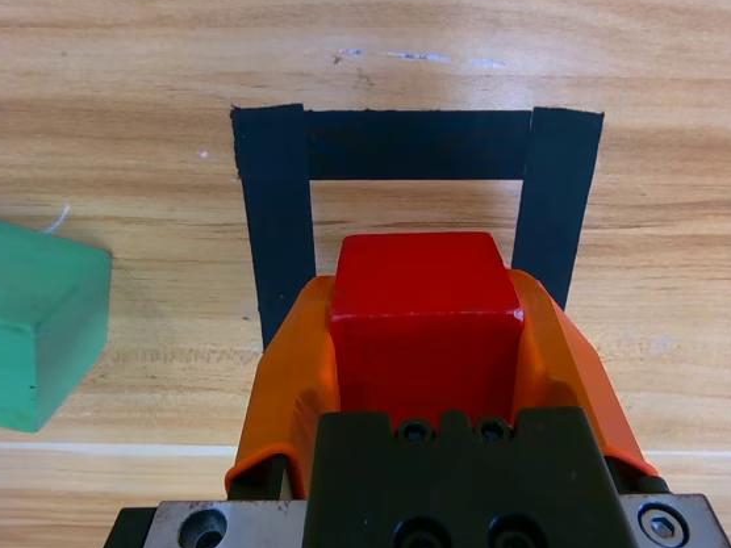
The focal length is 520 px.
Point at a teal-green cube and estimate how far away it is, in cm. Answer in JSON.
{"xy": [26, 318], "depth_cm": 12.9}
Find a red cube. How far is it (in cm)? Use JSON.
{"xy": [424, 305], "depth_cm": 11.3}
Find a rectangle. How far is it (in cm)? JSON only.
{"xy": [421, 145], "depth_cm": 14.6}
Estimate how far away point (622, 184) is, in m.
0.151
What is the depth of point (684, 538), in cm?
7.4
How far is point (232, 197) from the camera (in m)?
0.154
